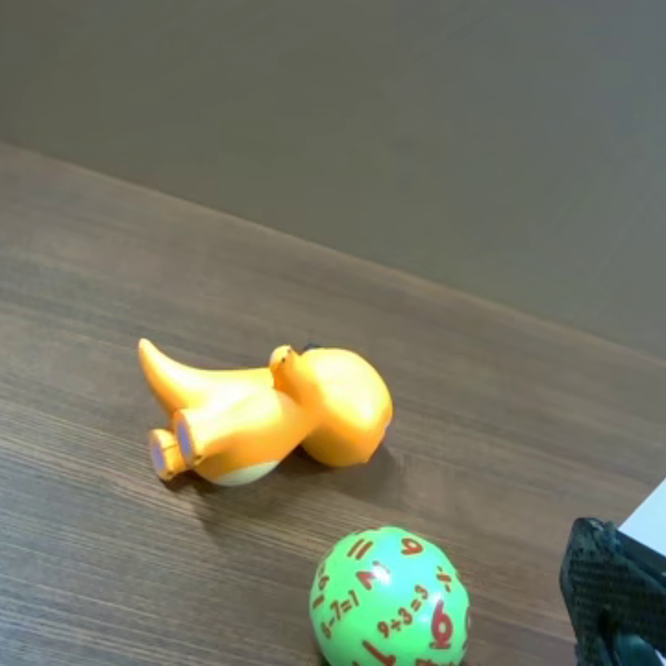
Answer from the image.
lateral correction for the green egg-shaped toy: right
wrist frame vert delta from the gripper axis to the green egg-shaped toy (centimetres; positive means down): 11.8
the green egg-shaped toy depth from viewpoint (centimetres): 22.4
